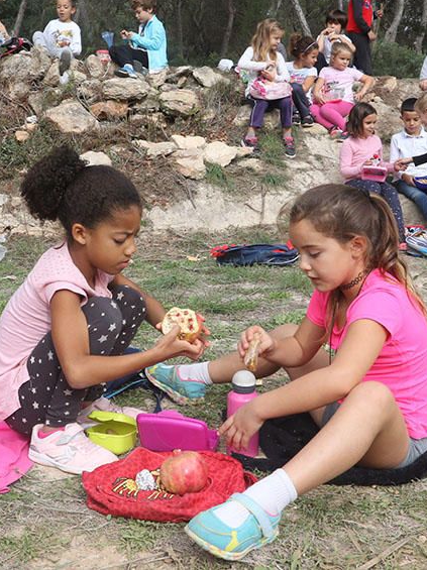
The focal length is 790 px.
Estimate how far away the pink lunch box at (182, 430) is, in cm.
277.7
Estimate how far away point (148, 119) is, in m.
8.531
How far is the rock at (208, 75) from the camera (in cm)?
918.8
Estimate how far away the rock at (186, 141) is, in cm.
837.5
